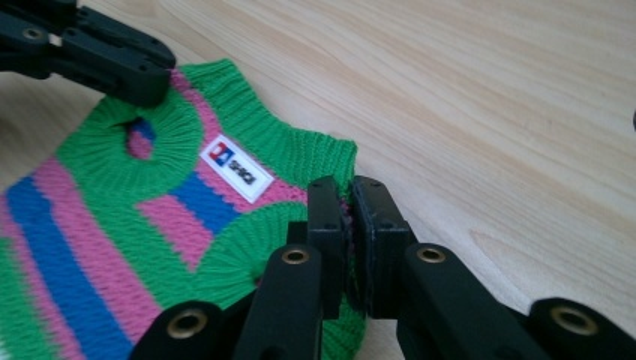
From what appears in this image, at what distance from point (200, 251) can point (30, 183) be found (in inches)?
4.12

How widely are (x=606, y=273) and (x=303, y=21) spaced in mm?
201

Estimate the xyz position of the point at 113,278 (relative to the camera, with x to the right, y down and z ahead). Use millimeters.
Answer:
(-66, 32, 105)

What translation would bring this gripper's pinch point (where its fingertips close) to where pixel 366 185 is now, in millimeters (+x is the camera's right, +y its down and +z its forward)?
(5, -5, -18)

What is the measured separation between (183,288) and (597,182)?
163mm

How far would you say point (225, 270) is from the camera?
101 mm

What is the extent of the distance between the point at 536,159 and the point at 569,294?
57 mm

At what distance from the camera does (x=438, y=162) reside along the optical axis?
14.6 cm

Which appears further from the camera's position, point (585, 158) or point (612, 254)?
point (585, 158)

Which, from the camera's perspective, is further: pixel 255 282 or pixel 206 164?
pixel 206 164

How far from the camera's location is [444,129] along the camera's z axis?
155mm

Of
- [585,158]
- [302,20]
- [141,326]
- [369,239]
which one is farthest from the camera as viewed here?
[302,20]

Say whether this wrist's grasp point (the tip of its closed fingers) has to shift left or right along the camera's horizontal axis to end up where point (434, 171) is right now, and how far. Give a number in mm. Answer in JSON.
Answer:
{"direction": "right", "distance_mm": 43}

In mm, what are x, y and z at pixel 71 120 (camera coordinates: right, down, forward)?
(-142, -34, 187)

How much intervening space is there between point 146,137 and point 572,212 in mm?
192

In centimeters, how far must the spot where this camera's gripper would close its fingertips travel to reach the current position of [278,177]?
2.9

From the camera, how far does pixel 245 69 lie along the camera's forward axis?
194 mm

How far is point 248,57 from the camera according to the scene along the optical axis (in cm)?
20.0

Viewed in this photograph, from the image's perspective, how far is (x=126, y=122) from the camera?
163 millimetres

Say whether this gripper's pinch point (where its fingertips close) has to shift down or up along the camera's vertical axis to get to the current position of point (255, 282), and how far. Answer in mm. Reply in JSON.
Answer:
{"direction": "down", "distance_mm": 24}

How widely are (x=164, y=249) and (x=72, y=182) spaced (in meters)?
0.069

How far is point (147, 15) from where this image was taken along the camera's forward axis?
239 mm

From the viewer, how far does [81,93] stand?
197mm

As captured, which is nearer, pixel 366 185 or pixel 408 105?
pixel 366 185

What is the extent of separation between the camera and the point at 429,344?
0.060m

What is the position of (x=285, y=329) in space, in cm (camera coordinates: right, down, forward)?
(-0.5, 2.3, 4.9)

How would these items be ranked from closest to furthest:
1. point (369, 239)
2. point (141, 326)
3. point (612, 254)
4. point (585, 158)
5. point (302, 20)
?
point (369, 239), point (141, 326), point (612, 254), point (585, 158), point (302, 20)
